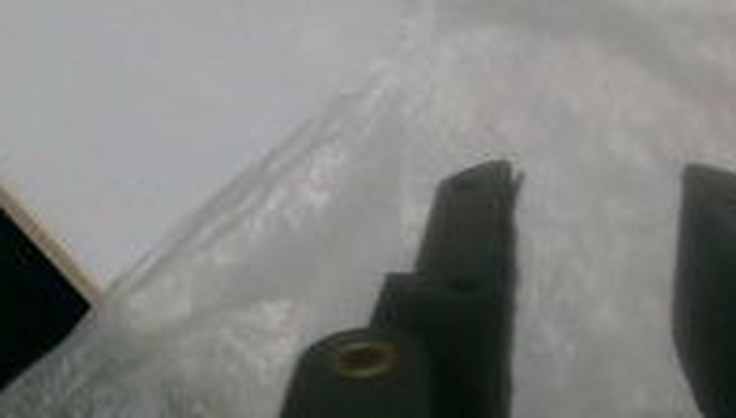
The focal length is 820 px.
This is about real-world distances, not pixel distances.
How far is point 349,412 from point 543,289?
7.9 cm

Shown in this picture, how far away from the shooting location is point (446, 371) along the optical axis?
0.077 meters

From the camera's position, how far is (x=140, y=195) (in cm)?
17.5

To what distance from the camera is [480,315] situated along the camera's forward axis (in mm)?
77

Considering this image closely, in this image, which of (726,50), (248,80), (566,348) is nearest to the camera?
(566,348)

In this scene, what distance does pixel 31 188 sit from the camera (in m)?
0.181

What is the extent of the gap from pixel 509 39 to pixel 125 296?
0.090m

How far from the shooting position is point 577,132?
0.155m

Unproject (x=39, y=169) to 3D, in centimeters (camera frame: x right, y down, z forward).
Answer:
(-6.6, -0.8, 18.3)

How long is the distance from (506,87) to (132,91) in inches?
3.24

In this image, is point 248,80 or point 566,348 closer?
point 566,348

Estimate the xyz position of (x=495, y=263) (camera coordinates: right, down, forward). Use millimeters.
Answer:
(13, 6, 83)

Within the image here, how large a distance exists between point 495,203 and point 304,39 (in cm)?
10.1

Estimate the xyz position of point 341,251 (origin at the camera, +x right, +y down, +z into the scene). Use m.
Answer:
(-0.004, 0.008, 0.149)

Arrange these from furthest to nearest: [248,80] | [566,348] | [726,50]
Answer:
[248,80], [726,50], [566,348]

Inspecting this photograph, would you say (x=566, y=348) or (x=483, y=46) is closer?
(x=566, y=348)

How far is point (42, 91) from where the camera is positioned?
0.641 feet

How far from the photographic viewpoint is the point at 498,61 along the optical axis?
6.63 inches

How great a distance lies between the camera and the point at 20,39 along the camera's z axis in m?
0.206

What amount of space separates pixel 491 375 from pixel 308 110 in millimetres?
106

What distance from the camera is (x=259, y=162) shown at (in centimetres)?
16.9
